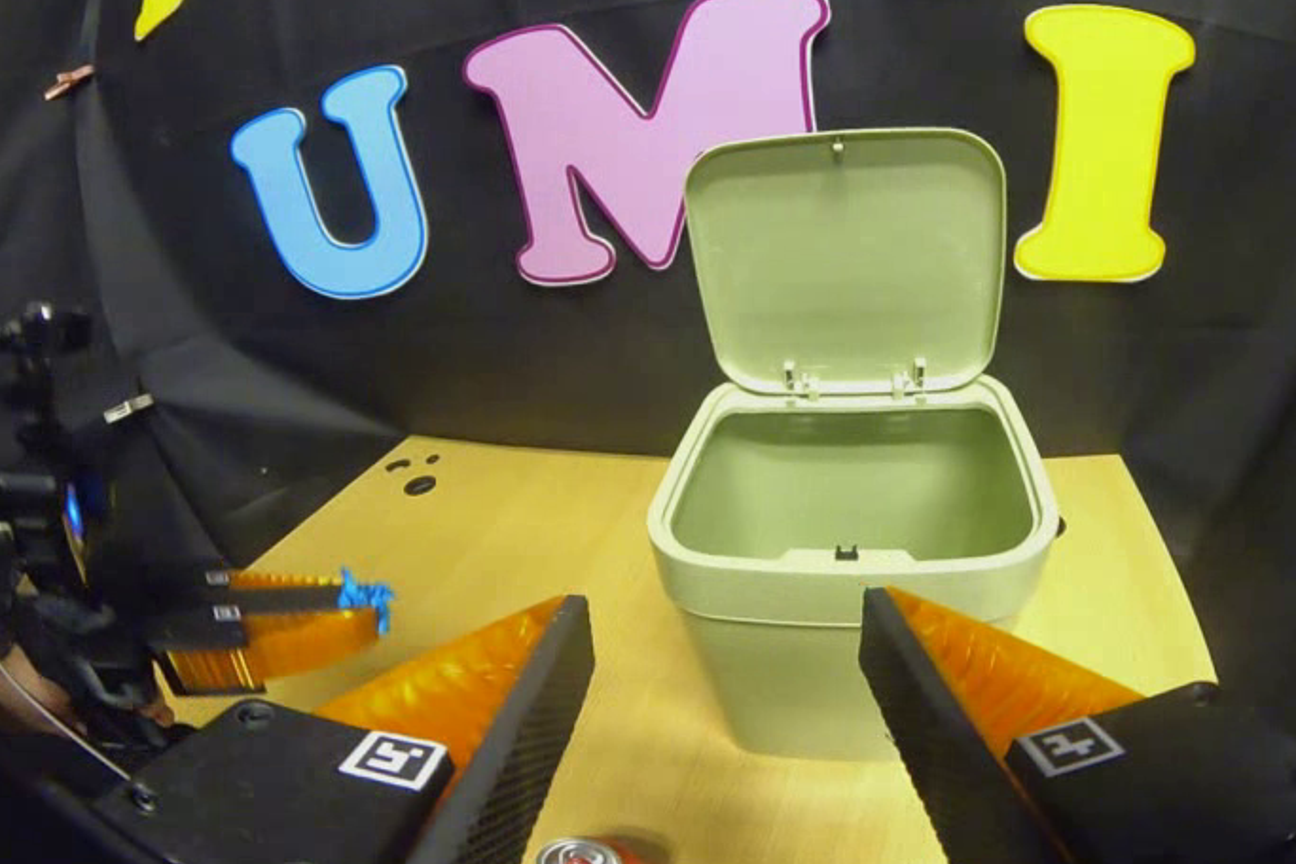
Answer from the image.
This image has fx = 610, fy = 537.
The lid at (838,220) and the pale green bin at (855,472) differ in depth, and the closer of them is the lid.
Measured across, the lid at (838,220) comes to 18.6 centimeters.
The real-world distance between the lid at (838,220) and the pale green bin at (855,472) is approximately 21.3 centimeters.
